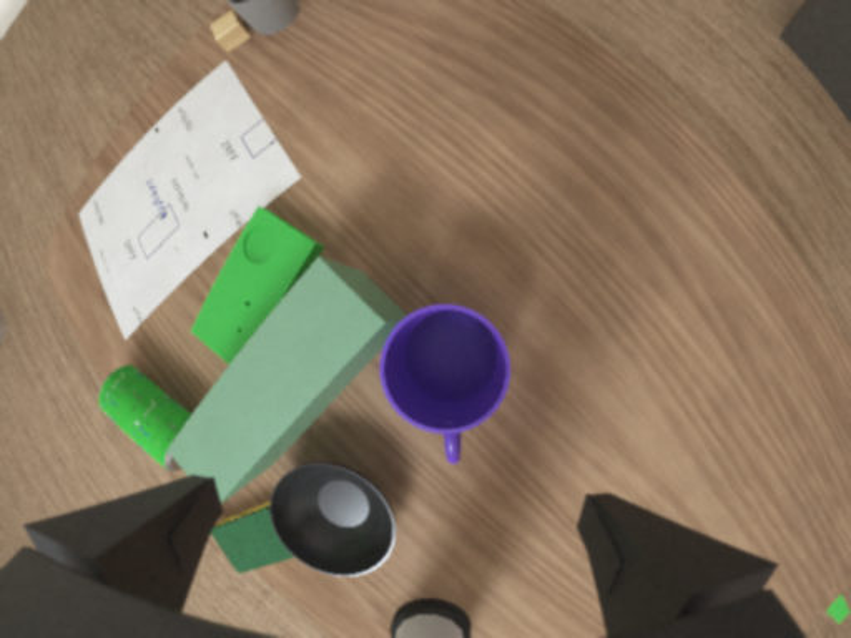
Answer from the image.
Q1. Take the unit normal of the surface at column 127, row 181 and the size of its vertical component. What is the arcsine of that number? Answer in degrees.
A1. 90

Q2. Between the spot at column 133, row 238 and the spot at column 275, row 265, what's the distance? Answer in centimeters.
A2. 23

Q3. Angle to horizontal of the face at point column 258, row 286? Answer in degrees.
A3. 0

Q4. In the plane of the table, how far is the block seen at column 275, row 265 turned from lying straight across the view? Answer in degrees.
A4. 57

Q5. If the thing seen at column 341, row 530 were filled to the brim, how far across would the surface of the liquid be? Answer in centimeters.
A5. 12

